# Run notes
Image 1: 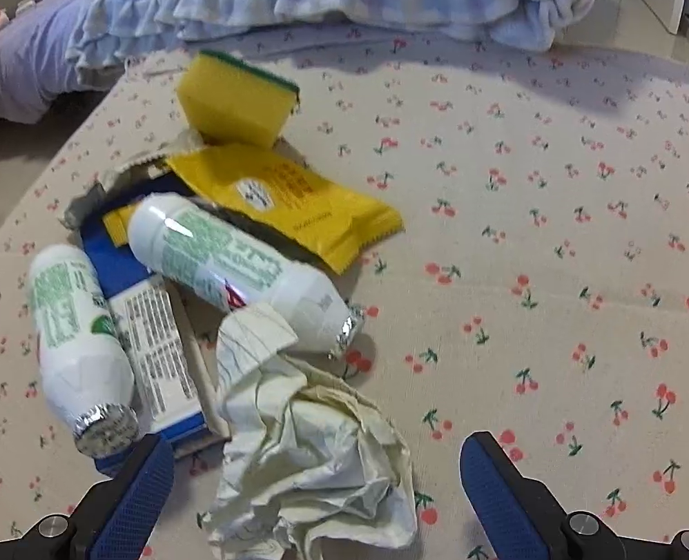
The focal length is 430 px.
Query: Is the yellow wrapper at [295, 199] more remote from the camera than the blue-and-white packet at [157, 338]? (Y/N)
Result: Y.
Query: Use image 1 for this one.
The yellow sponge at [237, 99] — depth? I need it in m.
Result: The yellow sponge at [237, 99] sits about 0.200 m away.
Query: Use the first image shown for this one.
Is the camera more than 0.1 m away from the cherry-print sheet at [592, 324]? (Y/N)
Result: Y.
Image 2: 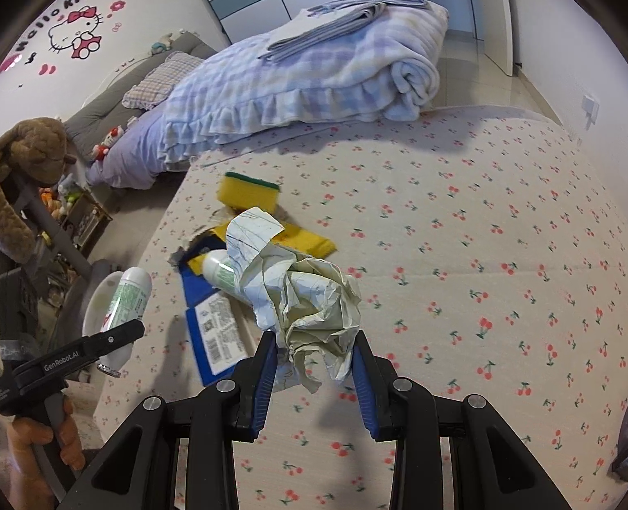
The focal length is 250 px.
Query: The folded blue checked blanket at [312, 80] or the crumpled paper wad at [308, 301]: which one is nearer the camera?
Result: That's the crumpled paper wad.
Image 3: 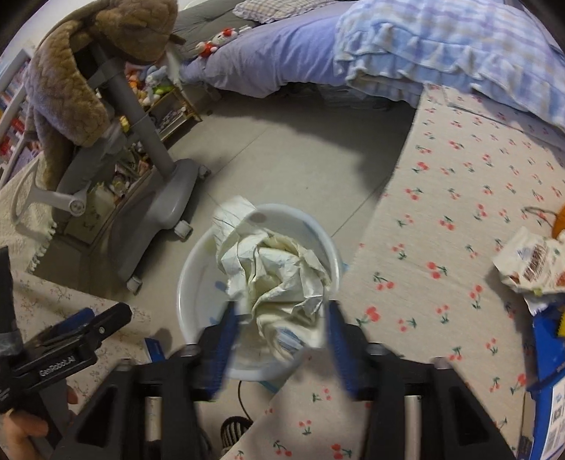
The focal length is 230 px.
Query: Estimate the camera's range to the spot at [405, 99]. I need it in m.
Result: Maybe 0.401 m.
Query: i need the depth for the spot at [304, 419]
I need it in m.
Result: It's 0.126 m away.
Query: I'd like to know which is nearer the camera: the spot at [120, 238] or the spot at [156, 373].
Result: I'd say the spot at [156, 373].
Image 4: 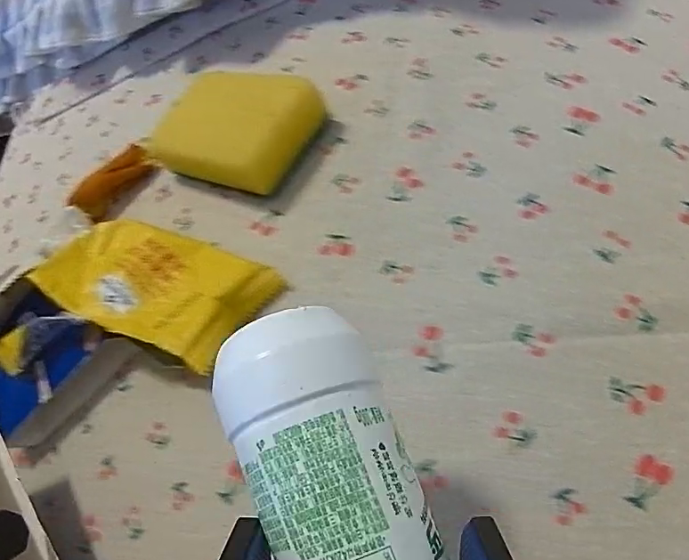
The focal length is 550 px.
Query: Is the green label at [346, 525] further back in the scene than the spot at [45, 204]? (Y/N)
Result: N.
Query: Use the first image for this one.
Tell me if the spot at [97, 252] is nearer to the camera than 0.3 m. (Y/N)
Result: Y.
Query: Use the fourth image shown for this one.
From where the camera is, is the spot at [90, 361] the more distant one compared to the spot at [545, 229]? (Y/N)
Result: Y.
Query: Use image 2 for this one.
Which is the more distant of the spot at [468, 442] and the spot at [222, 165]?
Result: It would be the spot at [222, 165].
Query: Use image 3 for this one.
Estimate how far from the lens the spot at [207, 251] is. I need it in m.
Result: 0.271 m.
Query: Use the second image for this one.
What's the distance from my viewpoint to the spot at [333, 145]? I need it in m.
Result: It's about 0.363 m away.
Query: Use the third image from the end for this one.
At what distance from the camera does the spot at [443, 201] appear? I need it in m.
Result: It's roughly 0.247 m from the lens.
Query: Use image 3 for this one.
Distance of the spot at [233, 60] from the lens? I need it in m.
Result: Around 0.782 m.
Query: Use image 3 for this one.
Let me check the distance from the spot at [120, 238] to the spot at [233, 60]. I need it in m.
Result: 0.920 m or so.
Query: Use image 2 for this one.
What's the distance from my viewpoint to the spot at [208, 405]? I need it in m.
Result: 0.062 m, roughly.
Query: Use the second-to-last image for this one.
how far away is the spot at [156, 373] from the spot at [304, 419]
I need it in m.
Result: Roughly 0.126 m.
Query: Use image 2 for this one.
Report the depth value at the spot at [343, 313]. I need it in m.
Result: It's roughly 0.108 m from the lens.
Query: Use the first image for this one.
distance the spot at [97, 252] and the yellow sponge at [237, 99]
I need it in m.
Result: I'd say 0.119 m.
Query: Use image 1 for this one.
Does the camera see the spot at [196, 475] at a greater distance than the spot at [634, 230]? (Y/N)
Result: N.
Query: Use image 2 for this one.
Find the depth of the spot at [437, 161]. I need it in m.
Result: The spot at [437, 161] sits about 0.284 m away.
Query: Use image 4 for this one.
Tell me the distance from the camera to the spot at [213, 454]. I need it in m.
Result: Somewhere near 0.211 m.
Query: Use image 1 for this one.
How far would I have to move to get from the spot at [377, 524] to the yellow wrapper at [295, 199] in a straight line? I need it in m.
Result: It comes to 0.162 m.
